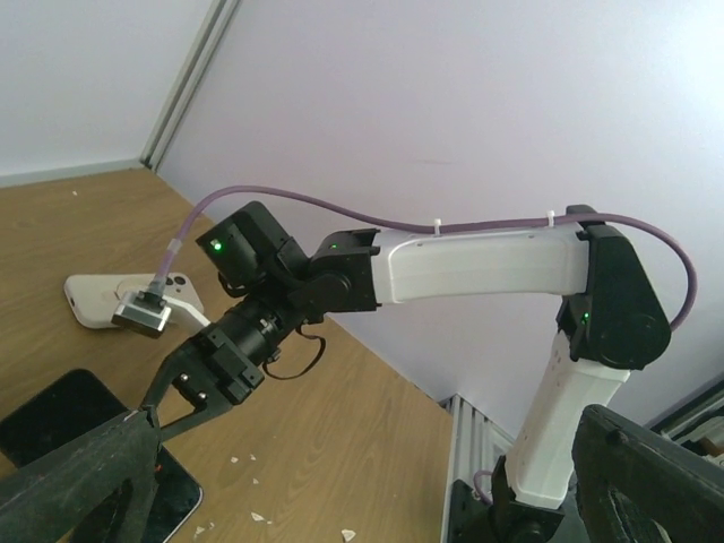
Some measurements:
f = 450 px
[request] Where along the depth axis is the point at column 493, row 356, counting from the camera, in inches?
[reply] The point at column 493, row 356 sits about 31.6 inches away.
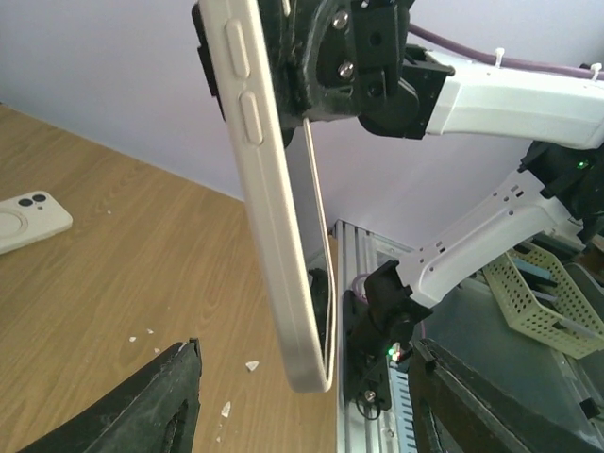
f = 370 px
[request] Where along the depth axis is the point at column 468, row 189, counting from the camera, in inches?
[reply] The point at column 468, row 189 sits about 29.7 inches away.
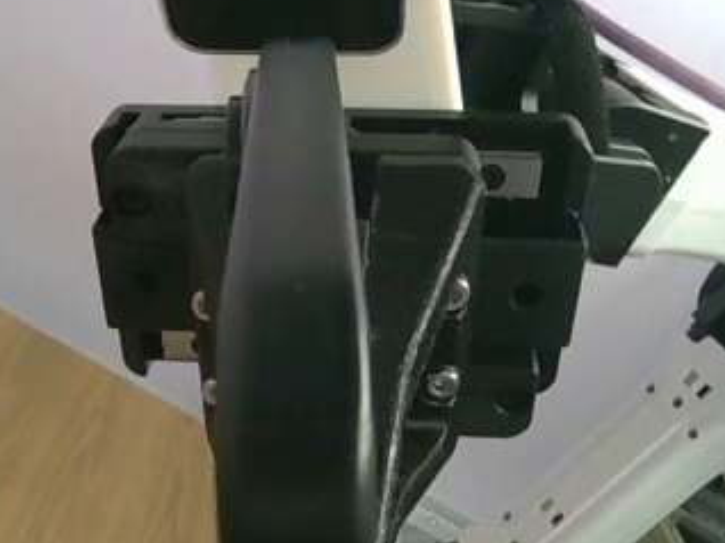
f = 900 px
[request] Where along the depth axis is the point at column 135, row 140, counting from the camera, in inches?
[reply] The point at column 135, row 140 sits about 6.8 inches away.
